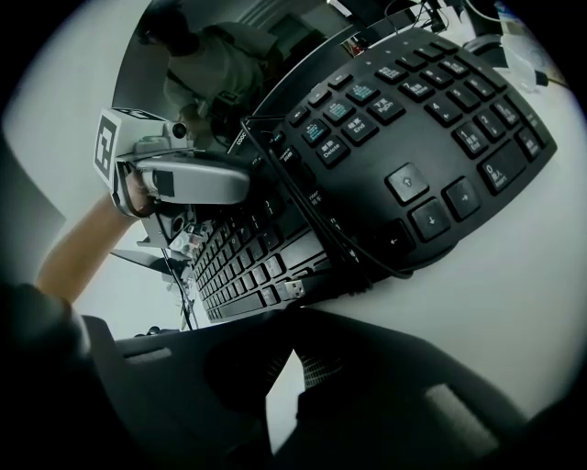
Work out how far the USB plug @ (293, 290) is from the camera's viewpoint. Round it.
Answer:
about 10 centimeters
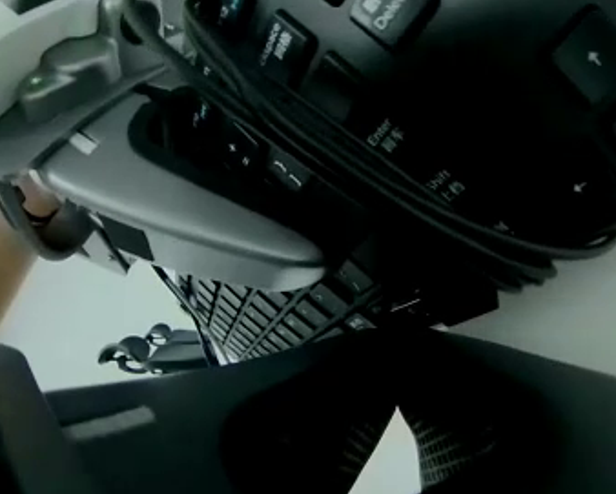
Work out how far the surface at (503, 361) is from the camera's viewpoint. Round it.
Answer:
about 7 centimeters
